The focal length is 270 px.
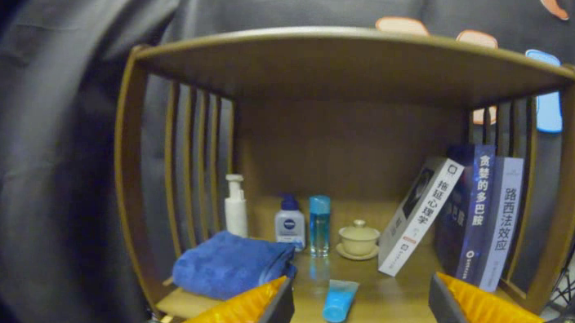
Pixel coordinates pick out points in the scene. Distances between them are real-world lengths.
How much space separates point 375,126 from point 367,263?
13.10 inches

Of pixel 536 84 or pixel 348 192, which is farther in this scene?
pixel 348 192

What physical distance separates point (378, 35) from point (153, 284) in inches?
17.22

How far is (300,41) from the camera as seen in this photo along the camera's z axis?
0.830ft

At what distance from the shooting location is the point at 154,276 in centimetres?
31.0

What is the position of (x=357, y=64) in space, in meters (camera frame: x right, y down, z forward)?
(0.081, -0.143, 0.311)

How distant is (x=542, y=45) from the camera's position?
0.477m

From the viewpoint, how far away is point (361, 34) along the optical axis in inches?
8.93

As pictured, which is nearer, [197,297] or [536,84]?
[536,84]

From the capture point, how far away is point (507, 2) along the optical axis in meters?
0.500

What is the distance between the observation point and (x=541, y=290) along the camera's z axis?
0.184 meters

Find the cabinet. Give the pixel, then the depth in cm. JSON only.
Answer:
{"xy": [356, 66], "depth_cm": 32.0}

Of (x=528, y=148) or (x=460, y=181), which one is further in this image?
(x=460, y=181)

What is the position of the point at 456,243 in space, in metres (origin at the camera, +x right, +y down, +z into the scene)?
(0.270, 0.155, 0.353)

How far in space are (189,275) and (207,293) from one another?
1.55 inches

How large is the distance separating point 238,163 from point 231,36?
410 mm

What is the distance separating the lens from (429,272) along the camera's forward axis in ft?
1.311

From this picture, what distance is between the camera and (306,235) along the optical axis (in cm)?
56.5
